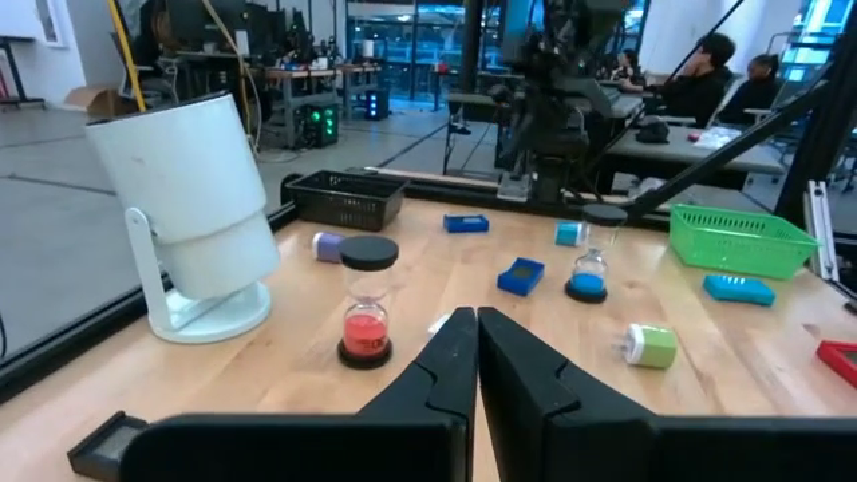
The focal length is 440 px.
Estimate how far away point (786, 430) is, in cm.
3.4
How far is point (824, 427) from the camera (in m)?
0.035
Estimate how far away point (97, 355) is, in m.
0.338
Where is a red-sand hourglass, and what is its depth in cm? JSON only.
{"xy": [367, 252], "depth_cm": 31.7}
